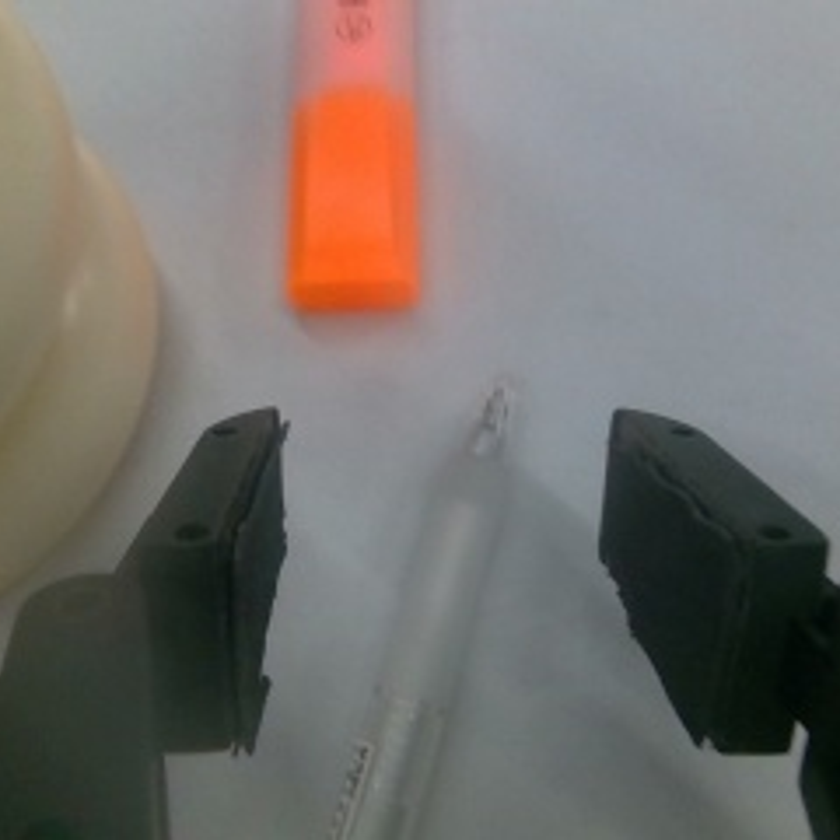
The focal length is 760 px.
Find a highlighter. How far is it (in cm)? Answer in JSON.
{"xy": [355, 169], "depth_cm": 13.9}
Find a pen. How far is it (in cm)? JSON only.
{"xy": [397, 750], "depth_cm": 11.7}
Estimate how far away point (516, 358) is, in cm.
13.8
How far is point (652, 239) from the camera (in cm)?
14.5
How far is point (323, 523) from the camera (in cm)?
13.0
